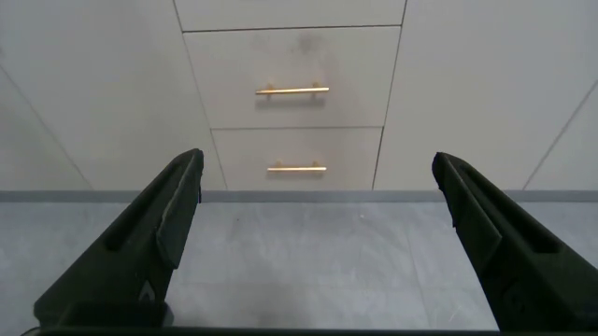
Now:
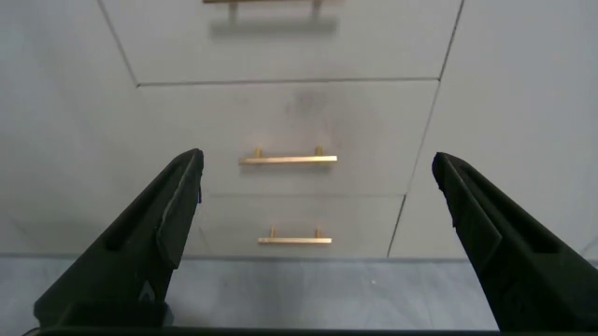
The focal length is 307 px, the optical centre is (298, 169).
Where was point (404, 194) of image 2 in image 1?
[382, 126]
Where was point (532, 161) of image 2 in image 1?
[478, 96]
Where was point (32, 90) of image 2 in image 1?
[106, 35]
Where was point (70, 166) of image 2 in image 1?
[124, 102]
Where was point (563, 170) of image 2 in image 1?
[503, 103]
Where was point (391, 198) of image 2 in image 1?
[372, 130]
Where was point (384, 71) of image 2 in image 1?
[360, 18]
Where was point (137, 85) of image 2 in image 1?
[183, 32]
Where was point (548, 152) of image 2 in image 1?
[489, 87]
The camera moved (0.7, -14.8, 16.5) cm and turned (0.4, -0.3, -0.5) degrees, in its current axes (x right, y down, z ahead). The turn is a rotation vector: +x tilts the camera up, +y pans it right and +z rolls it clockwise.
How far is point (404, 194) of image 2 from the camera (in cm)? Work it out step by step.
Same point in image 1: (382, 126)
Lens distortion: small
Without the rotation = (382, 126) rotated by (-0.4, 0.3, 0.5) degrees = (384, 129)
Shift in y = 129 - 194 = -65 px
Pixels from centre = 129 - 169 = -40 px
Depth = (focal length · move down - pixels from centre · move ahead) / shift = (307 · (-14.8) - (-40) · 16.5) / (-65) = (-4543.6 - (-660)) / (-65) = -3883.6 / (-65) = 59.7 cm
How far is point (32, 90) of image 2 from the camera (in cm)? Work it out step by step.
Same point in image 1: (106, 35)
Lens distortion: small
Without the rotation = (106, 35) rotated by (-0.4, 0.3, 0.5) degrees = (110, 36)
Shift in x = 110 - 32 = 78 px
Pixels from centre = 110 - 298 = -188 px
Depth = (focal length · move right - pixels from centre · move ahead) / shift = (307 · 0.7 - (-188) · 16.5) / 78 = (214.9 - (-3102)) / 78 = 3316.9 / 78 = 42.5 cm
